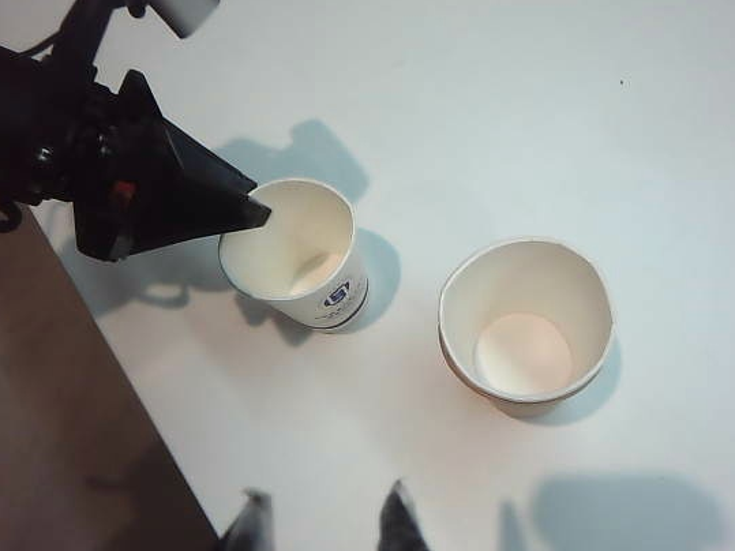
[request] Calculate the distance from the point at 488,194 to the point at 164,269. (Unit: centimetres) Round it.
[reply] Approximately 23 centimetres.
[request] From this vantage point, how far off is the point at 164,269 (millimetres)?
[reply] I'd estimate 439 millimetres.
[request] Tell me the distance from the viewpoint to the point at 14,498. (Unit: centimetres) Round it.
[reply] Maybe 122 centimetres.
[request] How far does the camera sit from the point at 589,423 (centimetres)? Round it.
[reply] 34 centimetres, roughly.
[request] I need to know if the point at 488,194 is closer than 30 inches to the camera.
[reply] yes
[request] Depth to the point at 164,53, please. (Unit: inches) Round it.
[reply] Somewhere near 21 inches.
